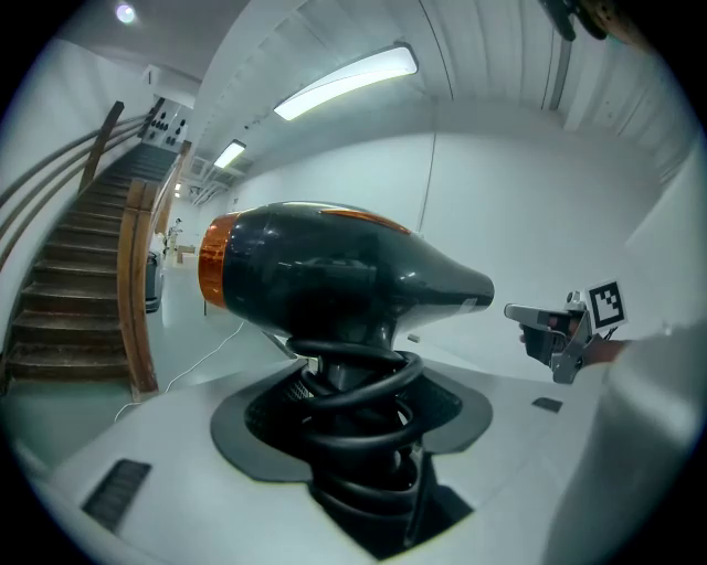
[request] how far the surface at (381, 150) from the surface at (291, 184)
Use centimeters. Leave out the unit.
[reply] 113.6
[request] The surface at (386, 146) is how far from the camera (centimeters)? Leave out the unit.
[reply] 110.2
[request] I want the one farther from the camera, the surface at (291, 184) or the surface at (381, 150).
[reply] surface at (291, 184)
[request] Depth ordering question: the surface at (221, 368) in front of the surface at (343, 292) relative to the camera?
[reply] No
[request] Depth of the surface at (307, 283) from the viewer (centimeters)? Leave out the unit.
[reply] 7.8
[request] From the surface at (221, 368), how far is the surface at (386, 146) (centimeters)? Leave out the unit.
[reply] 257.5
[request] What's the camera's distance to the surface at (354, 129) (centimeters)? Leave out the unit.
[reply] 128.0
